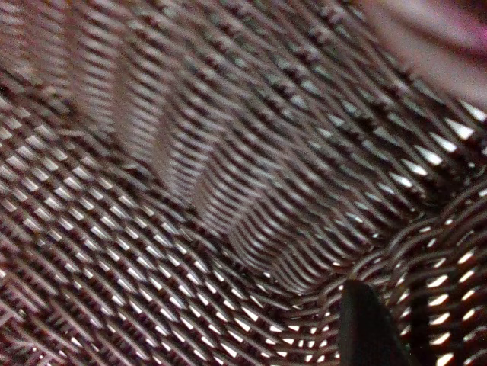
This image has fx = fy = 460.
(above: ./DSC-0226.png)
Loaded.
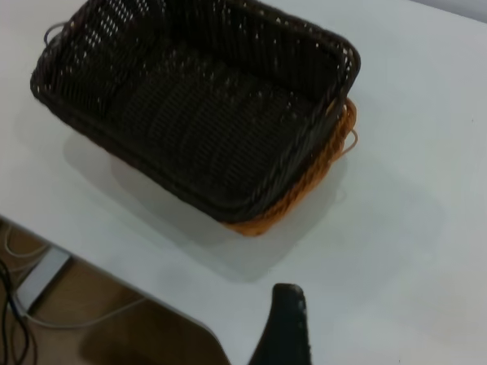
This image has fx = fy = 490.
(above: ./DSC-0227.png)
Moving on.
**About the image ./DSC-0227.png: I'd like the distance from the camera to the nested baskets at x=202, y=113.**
58.1 centimeters

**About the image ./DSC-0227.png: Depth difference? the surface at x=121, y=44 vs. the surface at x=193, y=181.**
16.4 centimeters

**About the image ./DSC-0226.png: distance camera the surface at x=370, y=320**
10.2 centimeters

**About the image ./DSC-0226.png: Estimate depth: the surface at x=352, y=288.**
12.2 centimeters

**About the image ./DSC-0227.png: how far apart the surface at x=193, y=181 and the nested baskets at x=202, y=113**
17.6 centimeters

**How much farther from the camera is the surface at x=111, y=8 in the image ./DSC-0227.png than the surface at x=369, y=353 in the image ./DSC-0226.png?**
47.0 centimeters

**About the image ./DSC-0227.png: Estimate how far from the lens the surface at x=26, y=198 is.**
58.1 centimeters

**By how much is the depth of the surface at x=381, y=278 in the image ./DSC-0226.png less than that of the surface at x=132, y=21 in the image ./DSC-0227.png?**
43.0 centimeters

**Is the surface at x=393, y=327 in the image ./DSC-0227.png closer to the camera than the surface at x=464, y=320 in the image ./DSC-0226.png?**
Nope

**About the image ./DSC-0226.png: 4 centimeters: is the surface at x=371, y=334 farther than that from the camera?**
Yep

